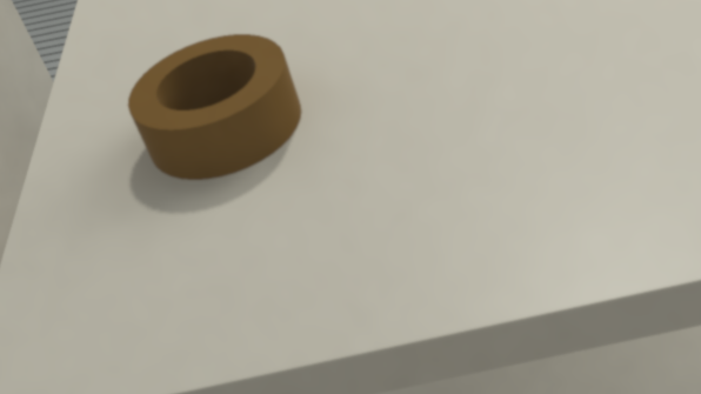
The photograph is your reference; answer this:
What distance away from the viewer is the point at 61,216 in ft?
0.985

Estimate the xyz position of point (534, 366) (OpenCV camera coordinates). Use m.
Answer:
(0.078, 0.071, 0.420)

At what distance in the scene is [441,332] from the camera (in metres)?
0.228

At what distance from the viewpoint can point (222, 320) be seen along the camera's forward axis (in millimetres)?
248

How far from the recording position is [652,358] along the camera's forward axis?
0.409m

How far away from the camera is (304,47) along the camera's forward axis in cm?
34.3

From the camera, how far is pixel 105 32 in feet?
1.281

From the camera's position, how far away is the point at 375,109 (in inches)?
11.95

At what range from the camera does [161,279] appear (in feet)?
0.873

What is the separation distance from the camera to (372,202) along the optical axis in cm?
27.0
